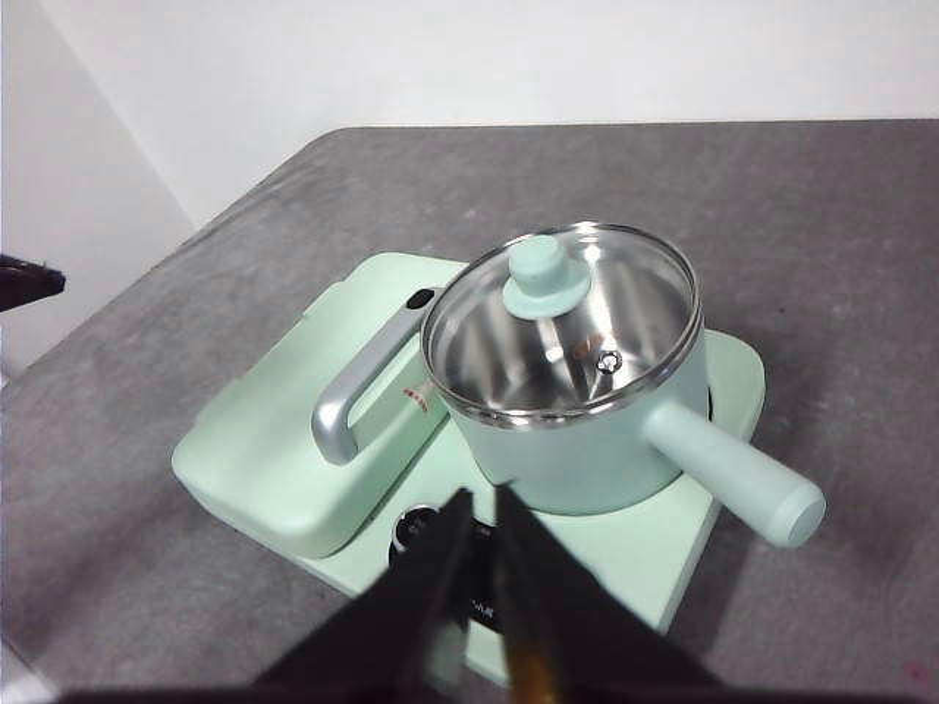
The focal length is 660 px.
In this shot, the vertical image direction of the steamer with respect to the lid is down.
Increasing the gripper's distance from the steamer requires a lateral move to the left.
The lid is, relative to the gripper in this image, on the right.
